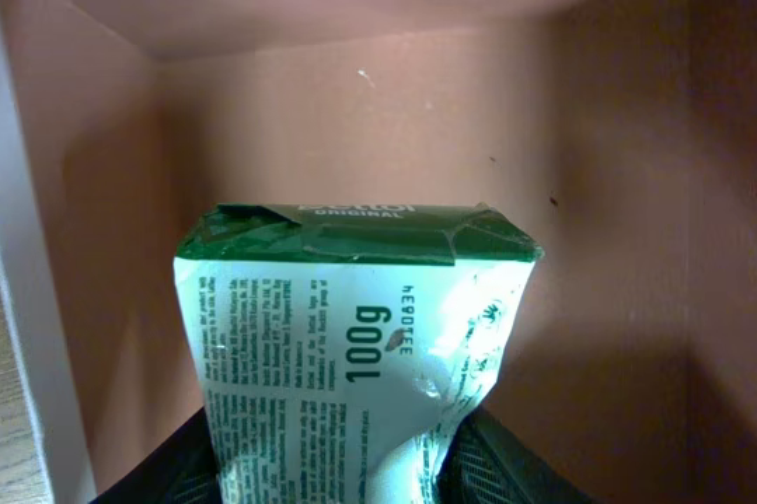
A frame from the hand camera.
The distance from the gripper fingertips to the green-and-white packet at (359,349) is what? Close to 33 mm.
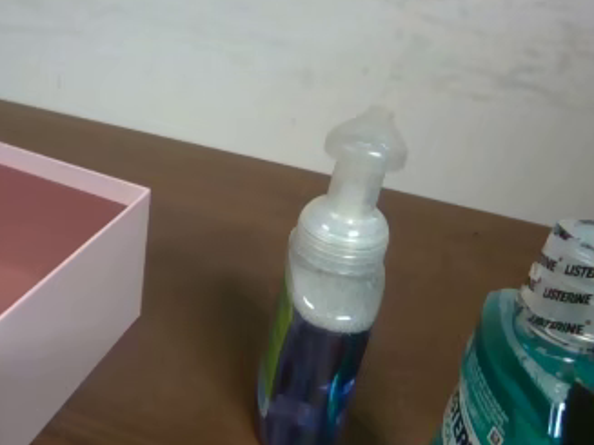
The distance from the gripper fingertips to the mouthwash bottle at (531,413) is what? Close to 126 mm.
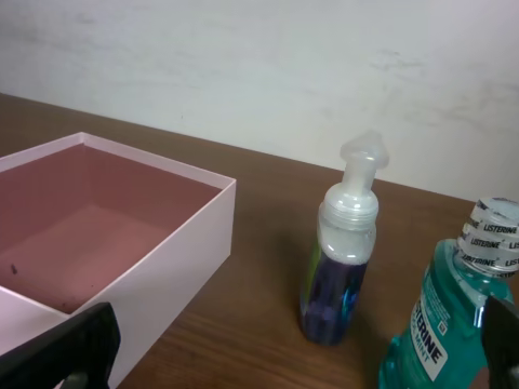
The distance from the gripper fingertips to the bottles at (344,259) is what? Close to 163 mm.
